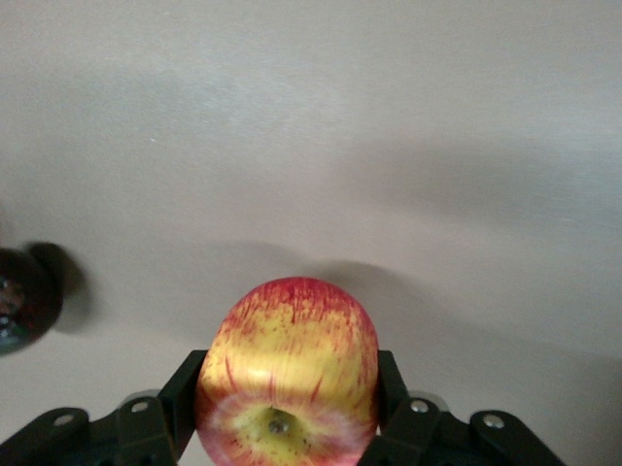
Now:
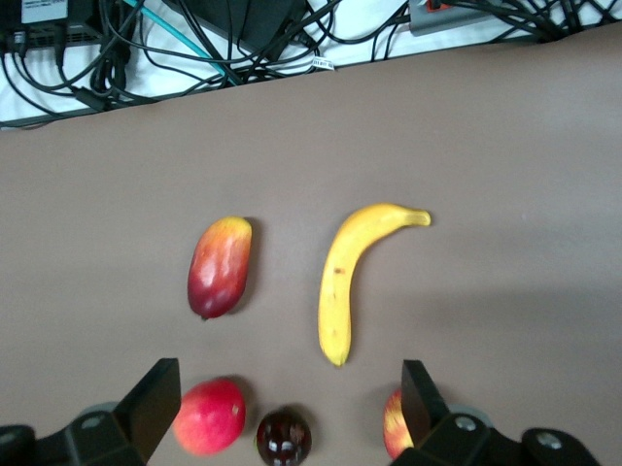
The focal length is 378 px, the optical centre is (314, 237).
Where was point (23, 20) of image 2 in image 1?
out of view
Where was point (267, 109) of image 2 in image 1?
out of view
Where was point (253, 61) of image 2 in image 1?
out of view
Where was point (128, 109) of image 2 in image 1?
out of view
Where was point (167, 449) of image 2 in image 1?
out of view
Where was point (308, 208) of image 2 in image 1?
out of view
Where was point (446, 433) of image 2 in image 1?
on the gripper
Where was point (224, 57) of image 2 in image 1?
out of view
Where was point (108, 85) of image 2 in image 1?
out of view
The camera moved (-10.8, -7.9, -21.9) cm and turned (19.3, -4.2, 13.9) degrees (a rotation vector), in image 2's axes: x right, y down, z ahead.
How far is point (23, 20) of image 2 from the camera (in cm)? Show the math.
Same point in image 1: out of view, so can't triangulate
Depth by eye ≈ 50.5 cm
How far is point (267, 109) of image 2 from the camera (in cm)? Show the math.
Same point in image 1: out of view, so can't triangulate
Depth by eye ≈ 45.8 cm
